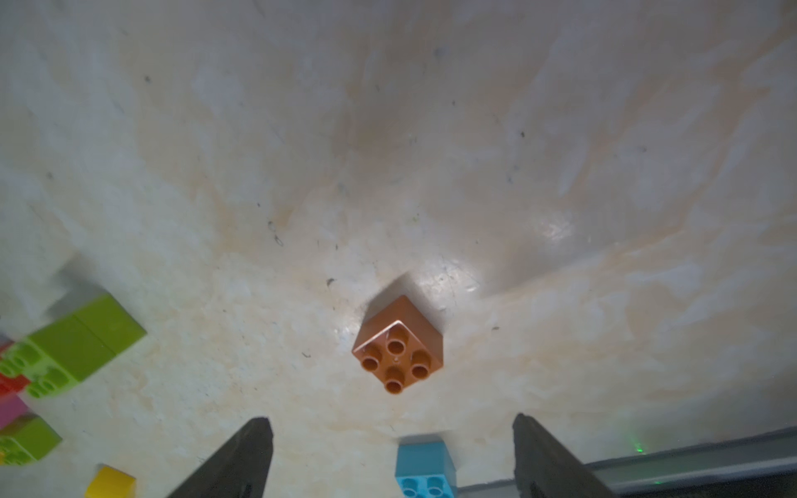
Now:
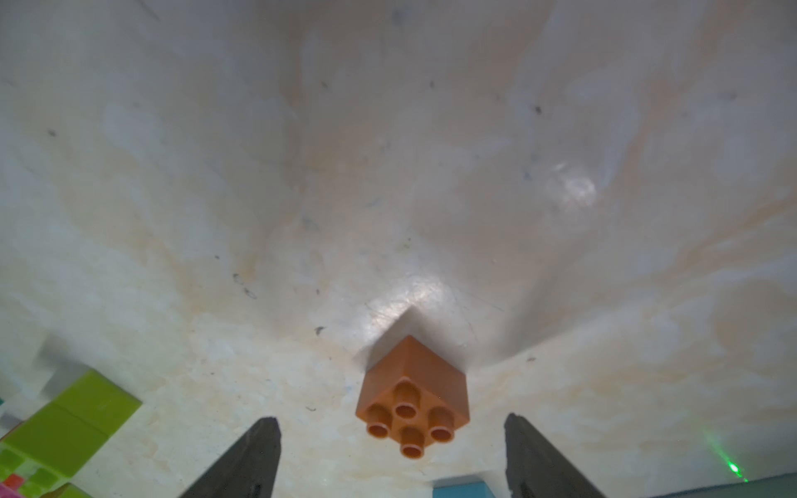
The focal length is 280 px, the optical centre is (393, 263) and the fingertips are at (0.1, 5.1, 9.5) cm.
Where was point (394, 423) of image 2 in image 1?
[383, 360]
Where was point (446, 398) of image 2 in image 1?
[427, 346]
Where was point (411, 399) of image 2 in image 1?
[401, 339]
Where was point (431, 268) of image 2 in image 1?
[430, 241]
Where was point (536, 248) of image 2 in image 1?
[509, 236]
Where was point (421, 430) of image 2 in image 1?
[403, 371]
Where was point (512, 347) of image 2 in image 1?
[482, 316]
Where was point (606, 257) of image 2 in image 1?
[557, 250]
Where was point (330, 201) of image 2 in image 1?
[362, 174]
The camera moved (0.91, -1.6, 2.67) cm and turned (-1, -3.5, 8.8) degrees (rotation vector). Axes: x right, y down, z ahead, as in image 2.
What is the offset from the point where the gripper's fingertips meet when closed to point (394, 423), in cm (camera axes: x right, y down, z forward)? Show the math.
In image 1: (383, 360)
Lens distortion: small
Corrected for the turn = (383, 360) rotated by (1, 3.5, -8.8) degrees = (415, 354)
Parallax in y = 354 - 423 = -69 px
Pixels from centre = 354 - 263 = 91 px
Depth = (focal length · move down - pixels from centre · move ahead) / parallax = (280 · (-1.6) - 91 · 2.67) / (-69) = (-448 - 242.97) / (-69) = -690.97 / (-69) = 10.0 cm
Right of the camera ≈ 0.0 cm
Down from the camera ≈ 5.3 cm
From the fingertips = (right, down, depth) - fingertips = (0.0, 5.3, 10.0) - (0.1, 5.1, 9.5) = (-0.1, 0.2, 0.5) cm
Between the fingers? yes
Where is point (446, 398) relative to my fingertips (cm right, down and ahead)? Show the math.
In image 1: (427, 346)
Lens distortion: small
Corrected for the turn = (427, 346) rotated by (1, 3.5, -8.8) degrees = (456, 334)
Parallax in y = 334 - 398 = -64 px
Pixels from centre = 334 - 263 = 71 px
Depth = (focal length · move down - pixels from centre · move ahead) / parallax = (280 · (-1.6) - 71 · 2.67) / (-64) = (-448 - 189.57) / (-64) = -637.57 / (-64) = 10.0 cm
Right of the camera ≈ 1.9 cm
Down from the camera ≈ 4.5 cm
From the fingertips = (right, down, depth) - fingertips = (1.9, 4.5, 10.0) - (0.1, 5.1, 9.5) = (1.8, -0.6, 0.5) cm
Between the fingers? maybe
